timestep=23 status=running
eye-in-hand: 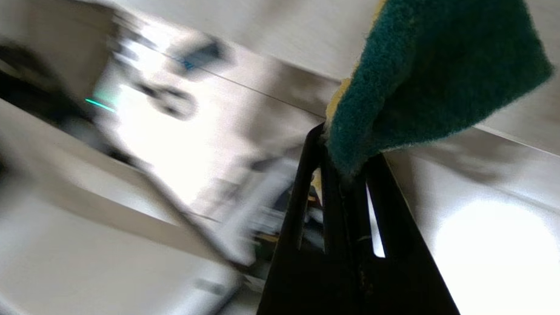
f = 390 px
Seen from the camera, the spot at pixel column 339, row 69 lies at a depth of 33 centimeters.
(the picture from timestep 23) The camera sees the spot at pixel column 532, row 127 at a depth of 26 centimeters.
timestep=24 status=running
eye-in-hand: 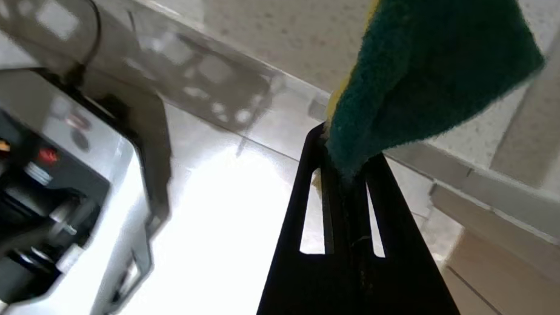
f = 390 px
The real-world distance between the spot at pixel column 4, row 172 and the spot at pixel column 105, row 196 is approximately 20 centimeters.
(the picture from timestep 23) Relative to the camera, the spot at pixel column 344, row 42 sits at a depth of 33 centimeters.
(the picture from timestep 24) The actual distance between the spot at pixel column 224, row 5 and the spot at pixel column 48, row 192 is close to 78 centimeters.
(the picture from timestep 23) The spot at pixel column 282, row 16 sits 36 centimeters from the camera.
